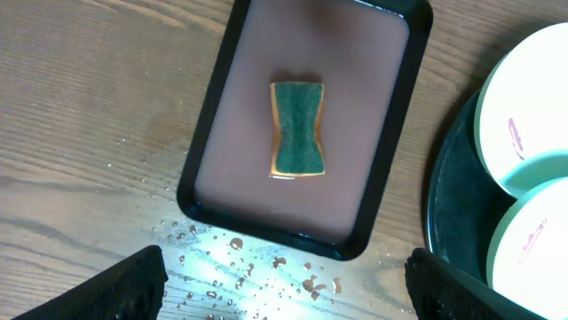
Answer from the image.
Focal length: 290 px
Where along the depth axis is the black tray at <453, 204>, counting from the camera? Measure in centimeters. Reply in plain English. The black tray at <453, 204> appears at a camera distance of 32 centimeters.
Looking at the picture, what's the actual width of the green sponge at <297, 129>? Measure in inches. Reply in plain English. Measured across, the green sponge at <297, 129> comes to 2 inches.
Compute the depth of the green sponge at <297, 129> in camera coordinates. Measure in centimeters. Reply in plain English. The range from the camera to the green sponge at <297, 129> is 28 centimeters.
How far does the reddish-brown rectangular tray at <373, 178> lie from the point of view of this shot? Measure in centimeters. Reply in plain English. The range from the camera to the reddish-brown rectangular tray at <373, 178> is 31 centimeters.
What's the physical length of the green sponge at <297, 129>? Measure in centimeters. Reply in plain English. The estimated length of the green sponge at <297, 129> is 9 centimeters.
